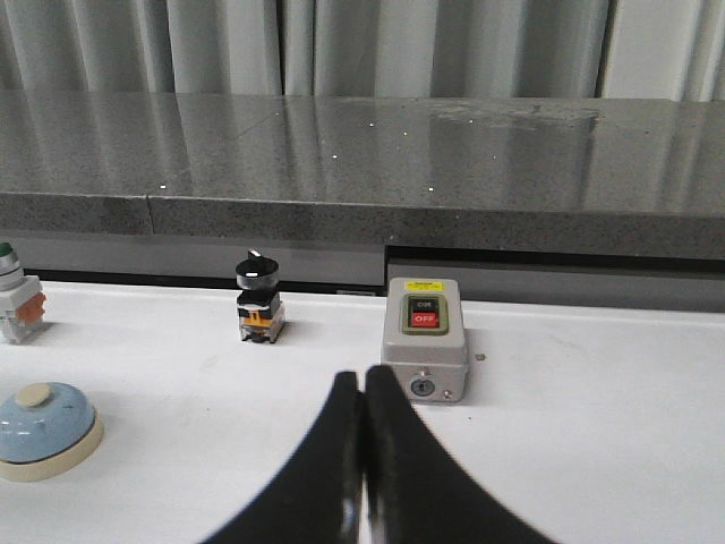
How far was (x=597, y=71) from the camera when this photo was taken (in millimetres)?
1044

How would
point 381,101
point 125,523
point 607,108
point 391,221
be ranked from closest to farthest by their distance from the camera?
1. point 125,523
2. point 391,221
3. point 607,108
4. point 381,101

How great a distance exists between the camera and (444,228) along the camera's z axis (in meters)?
0.50

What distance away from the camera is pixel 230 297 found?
547 mm

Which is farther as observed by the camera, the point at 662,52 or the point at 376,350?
the point at 662,52

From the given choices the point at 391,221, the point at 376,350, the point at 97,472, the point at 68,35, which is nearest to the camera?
the point at 97,472

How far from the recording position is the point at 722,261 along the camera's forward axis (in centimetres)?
49.3

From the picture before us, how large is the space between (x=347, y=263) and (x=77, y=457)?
28.2 centimetres

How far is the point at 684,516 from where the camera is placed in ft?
1.02

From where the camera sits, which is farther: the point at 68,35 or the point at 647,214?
the point at 68,35

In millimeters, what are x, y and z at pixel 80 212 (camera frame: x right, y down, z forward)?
(-264, -44, 533)

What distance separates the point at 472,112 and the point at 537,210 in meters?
0.48

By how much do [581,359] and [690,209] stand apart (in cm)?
16.7

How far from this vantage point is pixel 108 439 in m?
0.37

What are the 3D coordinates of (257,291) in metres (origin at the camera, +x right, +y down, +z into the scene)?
(-0.082, 0.027, 0.450)

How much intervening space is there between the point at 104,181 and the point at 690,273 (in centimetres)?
56.1

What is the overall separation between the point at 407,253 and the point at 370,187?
7.5cm

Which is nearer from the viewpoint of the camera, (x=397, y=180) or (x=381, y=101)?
(x=397, y=180)

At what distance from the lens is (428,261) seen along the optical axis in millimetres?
533

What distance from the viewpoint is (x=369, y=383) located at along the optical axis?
10.3 cm

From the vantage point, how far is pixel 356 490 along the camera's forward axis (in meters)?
0.07

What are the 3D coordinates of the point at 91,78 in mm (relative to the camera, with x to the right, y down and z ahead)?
(-544, -366, 1144)

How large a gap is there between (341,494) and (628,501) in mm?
316
